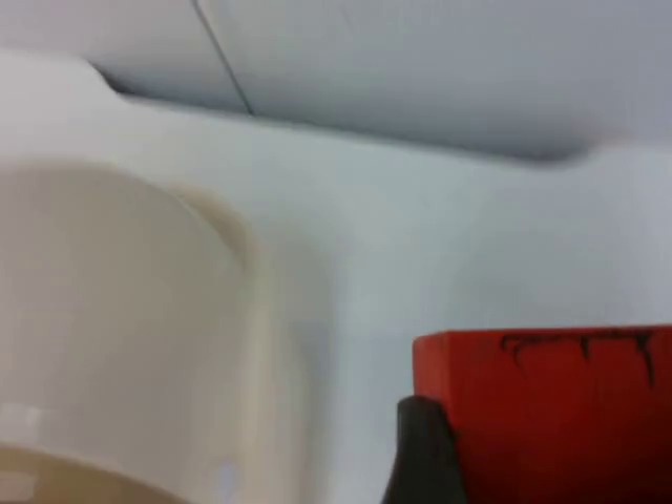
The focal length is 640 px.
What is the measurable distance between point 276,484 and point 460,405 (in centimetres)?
33.6

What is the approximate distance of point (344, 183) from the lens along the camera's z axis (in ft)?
1.625

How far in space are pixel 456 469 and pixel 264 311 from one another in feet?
1.277

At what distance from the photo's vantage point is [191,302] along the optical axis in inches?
18.28

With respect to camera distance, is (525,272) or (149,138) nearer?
(525,272)

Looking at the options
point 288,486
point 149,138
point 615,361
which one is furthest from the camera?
point 149,138

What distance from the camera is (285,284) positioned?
47.1 centimetres

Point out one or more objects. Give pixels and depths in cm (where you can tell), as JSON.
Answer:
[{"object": "cream box", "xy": [117, 327]}, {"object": "red block", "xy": [546, 415], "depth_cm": 10.2}]

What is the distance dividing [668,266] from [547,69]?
0.490 feet

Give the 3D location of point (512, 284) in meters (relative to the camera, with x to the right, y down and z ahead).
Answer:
(0.120, 0.009, 0.434)

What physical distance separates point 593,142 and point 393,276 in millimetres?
166

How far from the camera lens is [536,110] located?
1.425 ft

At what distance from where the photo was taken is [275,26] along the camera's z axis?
17.27 inches

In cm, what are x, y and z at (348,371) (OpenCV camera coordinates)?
(0.9, 6.8, 43.3)

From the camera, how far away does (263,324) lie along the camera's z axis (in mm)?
466

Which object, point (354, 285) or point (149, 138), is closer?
point (354, 285)

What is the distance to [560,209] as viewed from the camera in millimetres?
449

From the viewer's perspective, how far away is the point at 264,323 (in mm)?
466
